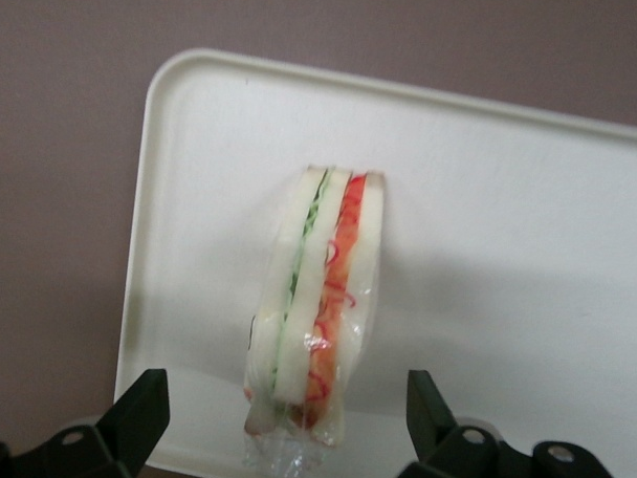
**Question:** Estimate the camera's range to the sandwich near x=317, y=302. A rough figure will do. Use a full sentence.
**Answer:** From where the picture was taken, the sandwich near x=317, y=302 is about 18 cm away.

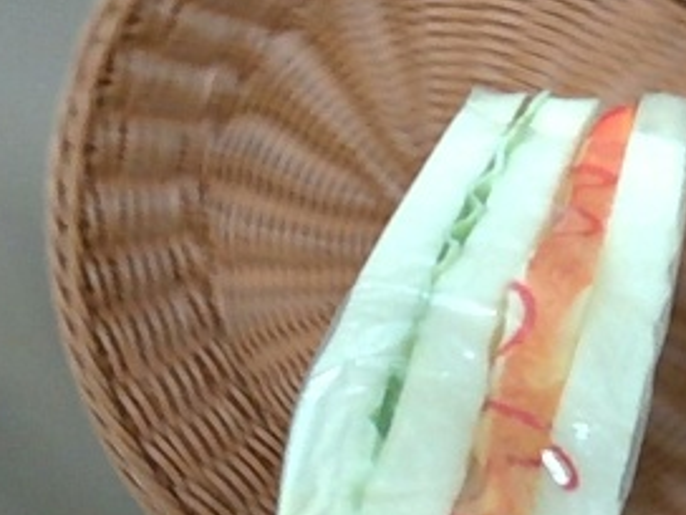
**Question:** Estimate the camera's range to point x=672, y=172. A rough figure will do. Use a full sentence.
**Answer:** From where the picture was taken, point x=672, y=172 is about 19 cm away.

